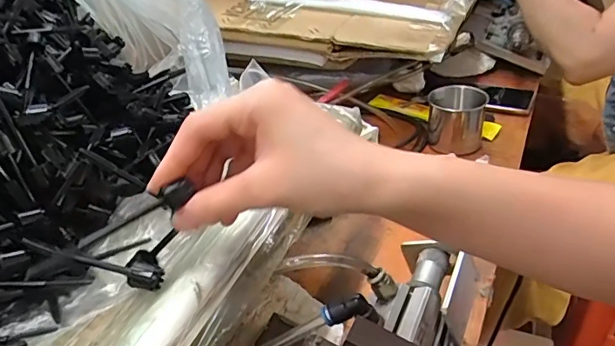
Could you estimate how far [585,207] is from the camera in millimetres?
267

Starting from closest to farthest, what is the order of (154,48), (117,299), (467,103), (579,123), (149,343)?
1. (149,343)
2. (117,299)
3. (154,48)
4. (467,103)
5. (579,123)

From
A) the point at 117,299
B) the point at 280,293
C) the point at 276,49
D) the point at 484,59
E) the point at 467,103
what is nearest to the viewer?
the point at 117,299

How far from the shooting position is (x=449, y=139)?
661 mm

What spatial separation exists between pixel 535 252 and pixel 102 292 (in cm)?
25.4

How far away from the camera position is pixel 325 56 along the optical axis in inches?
28.05

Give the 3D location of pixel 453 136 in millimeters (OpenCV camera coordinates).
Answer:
(197, -50, 661)

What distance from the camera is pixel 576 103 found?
3.613ft

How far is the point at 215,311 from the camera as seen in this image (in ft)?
0.882

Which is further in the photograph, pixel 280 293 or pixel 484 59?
pixel 484 59

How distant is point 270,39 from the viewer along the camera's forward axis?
2.407 feet

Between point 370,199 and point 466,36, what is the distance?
50.9 centimetres

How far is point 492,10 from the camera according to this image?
921mm

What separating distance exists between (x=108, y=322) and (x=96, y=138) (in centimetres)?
15.1

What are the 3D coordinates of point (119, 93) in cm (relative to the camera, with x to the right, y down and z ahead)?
(-15.9, -6.8, 41.5)

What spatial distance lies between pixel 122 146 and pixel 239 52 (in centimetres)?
45.4

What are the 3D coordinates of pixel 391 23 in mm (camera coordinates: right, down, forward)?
(121, -214, 701)

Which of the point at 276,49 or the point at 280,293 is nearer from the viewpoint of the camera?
the point at 280,293

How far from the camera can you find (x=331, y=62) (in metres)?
0.727

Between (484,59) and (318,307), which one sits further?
(484,59)

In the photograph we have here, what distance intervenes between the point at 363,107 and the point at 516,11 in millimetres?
300

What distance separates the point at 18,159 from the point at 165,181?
0.116m

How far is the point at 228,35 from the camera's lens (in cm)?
77.0
